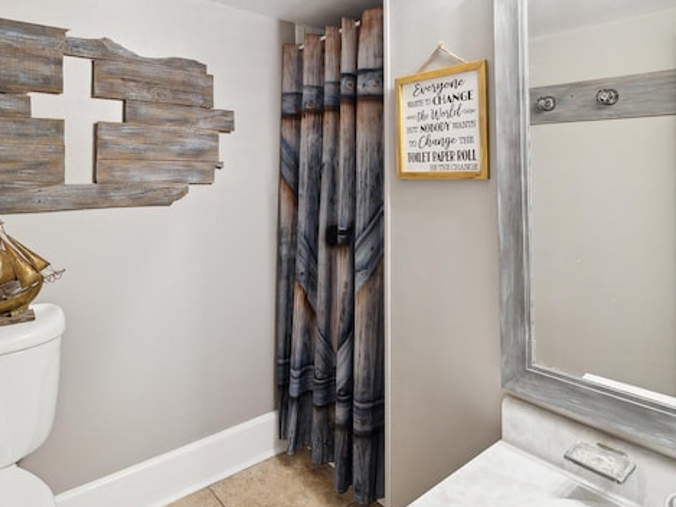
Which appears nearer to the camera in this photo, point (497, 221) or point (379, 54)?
point (497, 221)

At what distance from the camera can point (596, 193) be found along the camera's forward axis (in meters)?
1.00

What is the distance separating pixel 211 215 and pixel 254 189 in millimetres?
262

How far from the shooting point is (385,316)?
1.58 m

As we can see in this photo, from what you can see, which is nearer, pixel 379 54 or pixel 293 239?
pixel 379 54

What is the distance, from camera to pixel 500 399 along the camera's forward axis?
1226mm

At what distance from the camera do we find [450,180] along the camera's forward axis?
1.31 metres

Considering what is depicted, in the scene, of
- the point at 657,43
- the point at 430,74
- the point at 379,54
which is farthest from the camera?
the point at 379,54

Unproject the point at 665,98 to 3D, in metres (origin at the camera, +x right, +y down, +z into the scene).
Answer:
(0.66, -0.31, 0.87)

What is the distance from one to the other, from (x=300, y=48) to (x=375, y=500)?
6.92 feet

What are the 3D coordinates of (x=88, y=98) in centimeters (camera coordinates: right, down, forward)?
(-97, -61, 165)

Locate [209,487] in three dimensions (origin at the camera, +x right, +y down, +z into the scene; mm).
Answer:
(-600, 1086, 2055)

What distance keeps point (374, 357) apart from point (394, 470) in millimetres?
408

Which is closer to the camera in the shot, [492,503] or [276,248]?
[492,503]

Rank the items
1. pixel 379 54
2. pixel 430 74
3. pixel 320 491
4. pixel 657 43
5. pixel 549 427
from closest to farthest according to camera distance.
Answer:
1. pixel 657 43
2. pixel 549 427
3. pixel 430 74
4. pixel 379 54
5. pixel 320 491

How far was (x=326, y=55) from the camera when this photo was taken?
1900mm

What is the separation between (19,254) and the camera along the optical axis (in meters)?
1.46

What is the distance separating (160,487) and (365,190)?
157 cm

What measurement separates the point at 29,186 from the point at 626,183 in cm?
184

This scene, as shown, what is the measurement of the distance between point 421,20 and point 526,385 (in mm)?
1100

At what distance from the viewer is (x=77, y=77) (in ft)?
5.29

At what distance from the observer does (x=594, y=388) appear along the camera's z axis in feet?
3.33

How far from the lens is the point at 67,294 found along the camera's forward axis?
166 centimetres
